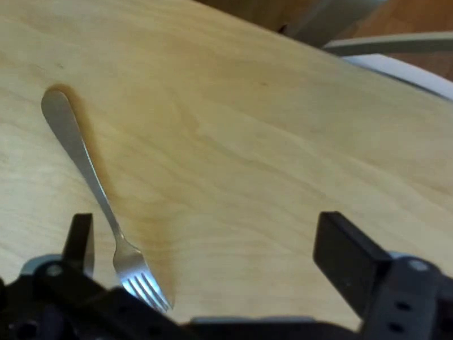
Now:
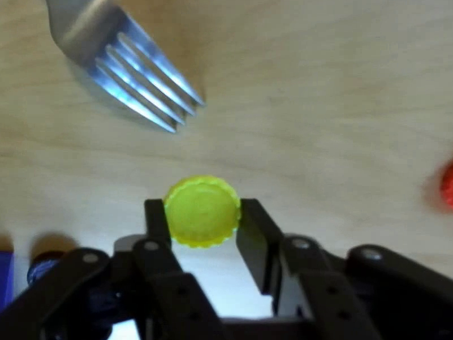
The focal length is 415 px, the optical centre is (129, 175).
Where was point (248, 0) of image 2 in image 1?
[203, 272]
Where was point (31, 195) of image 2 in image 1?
hidden
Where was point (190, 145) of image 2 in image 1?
hidden
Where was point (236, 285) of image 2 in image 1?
out of view
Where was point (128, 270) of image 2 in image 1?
on the gripper
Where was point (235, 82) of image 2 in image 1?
[188, 304]
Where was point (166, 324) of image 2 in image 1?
on the gripper
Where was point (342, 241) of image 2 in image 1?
out of view
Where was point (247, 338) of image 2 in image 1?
on the gripper
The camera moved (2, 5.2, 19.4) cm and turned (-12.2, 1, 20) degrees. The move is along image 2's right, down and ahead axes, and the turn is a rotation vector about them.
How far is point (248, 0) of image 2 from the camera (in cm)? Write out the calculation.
Match in image 1: (203, 272)
Lens distortion: small
Corrected for the turn = (203, 272) rotated by (12.2, -1, -20) degrees = (207, 155)
Disparity in y = 155 − 0 = 155 px
Pixels from centre = 155 − 175 = -20 px
Depth = (focal length × move down − pixels from centre × move ahead) / disparity = (415 × 5.2 − (-20) × 19.4) / 155 = (2158 − (-388)) / 155 = 2546 / 155 = 16.4 cm
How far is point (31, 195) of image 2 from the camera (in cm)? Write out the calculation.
Match in image 1: hidden, so can't triangulate
Depth ≈ 21.1 cm
